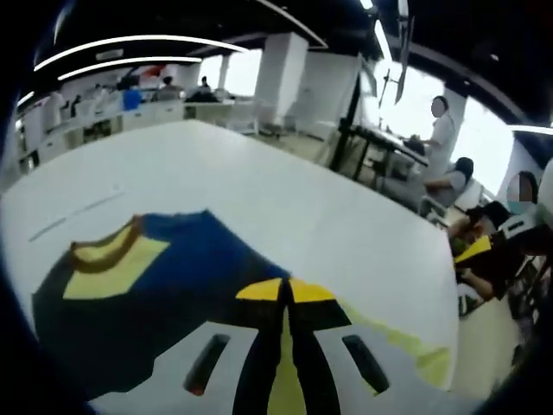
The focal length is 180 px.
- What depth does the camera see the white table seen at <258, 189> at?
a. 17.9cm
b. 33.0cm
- b.
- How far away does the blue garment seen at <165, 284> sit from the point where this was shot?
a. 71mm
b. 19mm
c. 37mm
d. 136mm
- d.
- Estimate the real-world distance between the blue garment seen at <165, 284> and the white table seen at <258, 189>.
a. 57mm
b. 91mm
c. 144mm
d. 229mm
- d.
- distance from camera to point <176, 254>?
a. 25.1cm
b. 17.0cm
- b.
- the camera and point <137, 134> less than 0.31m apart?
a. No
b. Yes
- a.
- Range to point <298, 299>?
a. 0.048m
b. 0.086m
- b.
